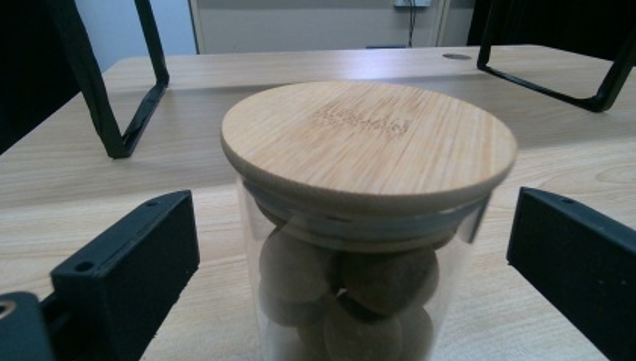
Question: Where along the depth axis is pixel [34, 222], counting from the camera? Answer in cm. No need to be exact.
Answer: 19 cm.

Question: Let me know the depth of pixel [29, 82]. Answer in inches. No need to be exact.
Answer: The camera is 48 in from pixel [29, 82].

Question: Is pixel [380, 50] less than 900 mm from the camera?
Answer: yes

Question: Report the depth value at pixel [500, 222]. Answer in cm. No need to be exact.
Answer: Roughly 19 cm from the viewpoint.

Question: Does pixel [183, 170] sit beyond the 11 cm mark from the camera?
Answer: yes

